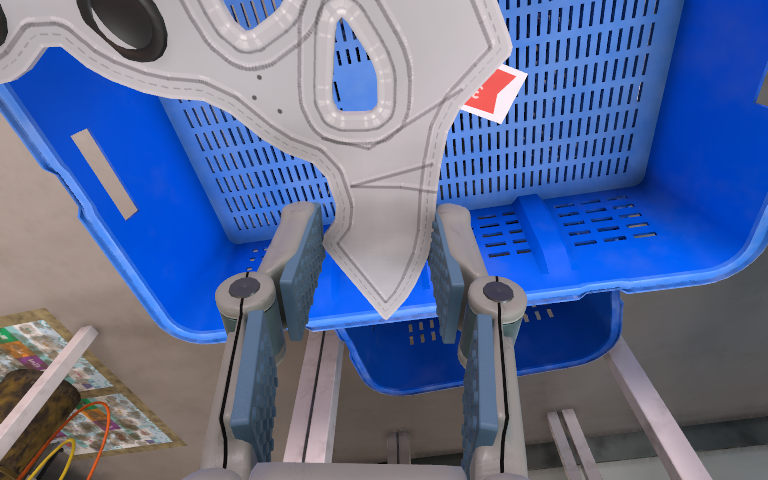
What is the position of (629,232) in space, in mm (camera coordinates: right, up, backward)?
(297, 9, -477)

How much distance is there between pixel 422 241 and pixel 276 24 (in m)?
0.081

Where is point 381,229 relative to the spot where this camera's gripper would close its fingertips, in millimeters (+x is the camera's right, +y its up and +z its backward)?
(2, 8, -4)

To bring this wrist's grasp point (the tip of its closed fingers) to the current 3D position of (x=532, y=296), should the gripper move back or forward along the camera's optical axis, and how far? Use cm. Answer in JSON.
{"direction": "forward", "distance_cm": 30.0}

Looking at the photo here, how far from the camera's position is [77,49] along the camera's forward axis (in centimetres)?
10.9

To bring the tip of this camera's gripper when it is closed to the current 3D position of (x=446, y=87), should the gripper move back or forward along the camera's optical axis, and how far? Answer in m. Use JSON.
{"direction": "back", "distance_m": 0.021}

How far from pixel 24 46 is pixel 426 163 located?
0.384ft

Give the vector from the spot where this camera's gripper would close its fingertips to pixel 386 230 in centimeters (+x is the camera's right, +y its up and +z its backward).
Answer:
(0.4, 0.8, -0.4)

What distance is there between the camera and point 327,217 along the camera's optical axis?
1.853 feet

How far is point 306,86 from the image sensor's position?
0.380ft

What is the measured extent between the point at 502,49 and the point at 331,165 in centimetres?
6.1

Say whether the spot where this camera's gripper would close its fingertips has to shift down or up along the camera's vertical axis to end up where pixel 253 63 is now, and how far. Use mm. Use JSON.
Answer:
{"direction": "up", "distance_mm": 55}

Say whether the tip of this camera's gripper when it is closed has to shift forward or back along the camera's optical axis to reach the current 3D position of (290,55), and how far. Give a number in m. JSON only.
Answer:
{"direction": "back", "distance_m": 0.025}

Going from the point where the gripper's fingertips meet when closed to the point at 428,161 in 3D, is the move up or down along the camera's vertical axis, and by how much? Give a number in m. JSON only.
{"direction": "up", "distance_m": 0.030}

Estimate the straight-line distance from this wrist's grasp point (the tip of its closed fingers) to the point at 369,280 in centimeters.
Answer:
2.0

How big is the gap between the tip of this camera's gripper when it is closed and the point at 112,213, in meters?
0.378

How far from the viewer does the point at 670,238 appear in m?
0.459

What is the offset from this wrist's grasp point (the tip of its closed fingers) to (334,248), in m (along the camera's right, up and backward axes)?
(-0.015, 0.001, -0.010)

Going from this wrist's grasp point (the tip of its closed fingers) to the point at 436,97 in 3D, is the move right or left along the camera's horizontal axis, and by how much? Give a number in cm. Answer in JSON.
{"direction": "right", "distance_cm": 1.9}

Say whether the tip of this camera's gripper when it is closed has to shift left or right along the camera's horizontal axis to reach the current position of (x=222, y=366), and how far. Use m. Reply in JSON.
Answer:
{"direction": "left", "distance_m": 0.035}
